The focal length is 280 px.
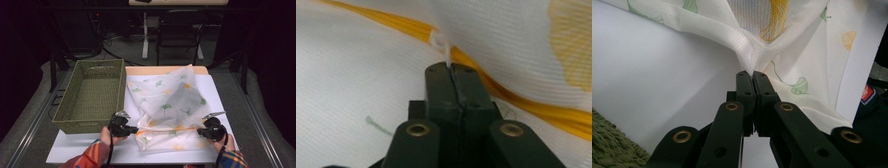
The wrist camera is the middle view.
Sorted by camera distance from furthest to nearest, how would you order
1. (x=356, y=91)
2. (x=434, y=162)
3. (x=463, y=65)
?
(x=356, y=91), (x=463, y=65), (x=434, y=162)

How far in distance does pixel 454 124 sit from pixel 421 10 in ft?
0.144

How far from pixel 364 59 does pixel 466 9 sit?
5.5cm

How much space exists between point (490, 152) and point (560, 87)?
0.190 ft

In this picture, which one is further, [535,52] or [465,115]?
[535,52]

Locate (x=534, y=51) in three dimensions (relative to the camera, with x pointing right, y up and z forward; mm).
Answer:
(35, 13, 111)

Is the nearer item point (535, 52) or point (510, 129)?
point (510, 129)

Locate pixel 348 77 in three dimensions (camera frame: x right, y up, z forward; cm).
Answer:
(-4.5, 0.3, 12.9)

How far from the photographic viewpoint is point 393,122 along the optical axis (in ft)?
0.408

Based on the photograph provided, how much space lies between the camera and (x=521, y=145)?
67mm

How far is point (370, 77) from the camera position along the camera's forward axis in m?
0.129

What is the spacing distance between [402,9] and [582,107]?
0.083m

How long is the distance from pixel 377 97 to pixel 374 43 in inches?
1.02

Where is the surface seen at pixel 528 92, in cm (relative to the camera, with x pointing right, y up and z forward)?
(3.5, -0.3, 11.8)

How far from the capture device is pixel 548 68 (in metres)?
0.113

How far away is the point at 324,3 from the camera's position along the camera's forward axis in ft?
0.418

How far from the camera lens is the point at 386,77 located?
0.129 metres

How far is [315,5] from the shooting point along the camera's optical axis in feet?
0.422

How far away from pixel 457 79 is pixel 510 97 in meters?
0.032

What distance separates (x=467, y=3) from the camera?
10.6cm

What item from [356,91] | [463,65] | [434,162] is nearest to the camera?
[434,162]

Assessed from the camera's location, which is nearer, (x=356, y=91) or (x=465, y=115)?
(x=465, y=115)

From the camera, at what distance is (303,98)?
0.420 ft
